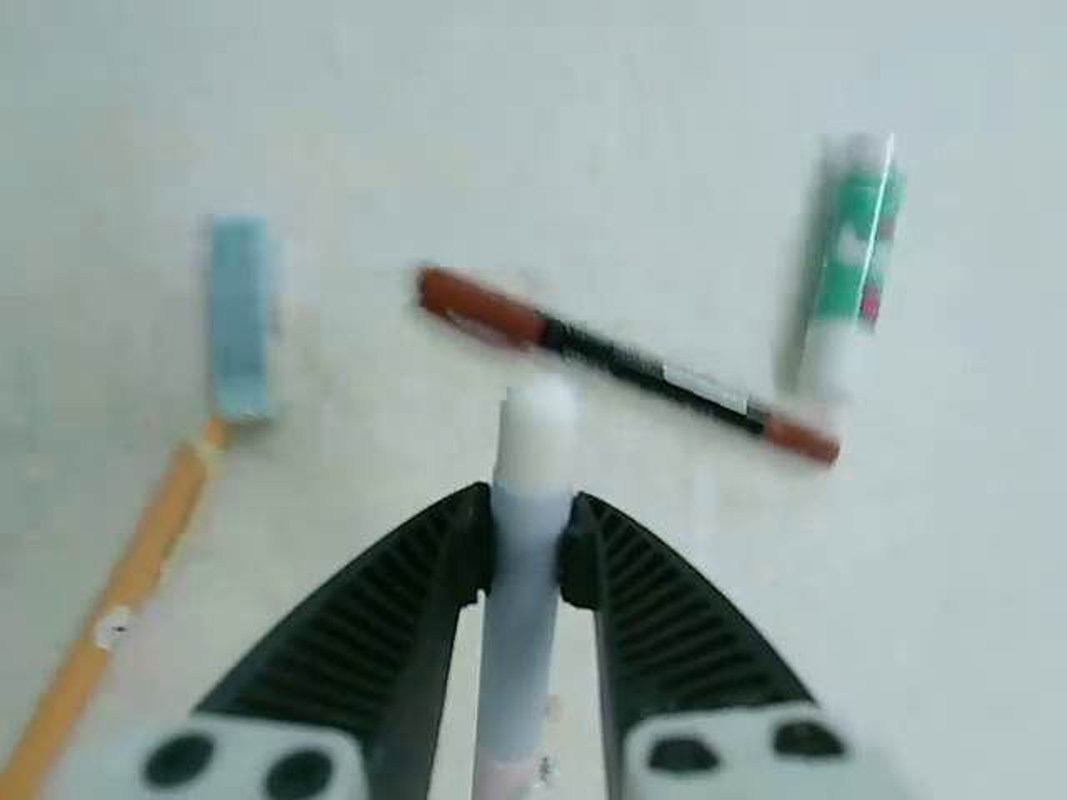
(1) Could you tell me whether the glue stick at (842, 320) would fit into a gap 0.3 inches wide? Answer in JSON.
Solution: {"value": false}
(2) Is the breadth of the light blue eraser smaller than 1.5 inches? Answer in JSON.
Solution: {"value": true}
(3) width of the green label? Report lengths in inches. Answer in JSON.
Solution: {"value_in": 0.8}
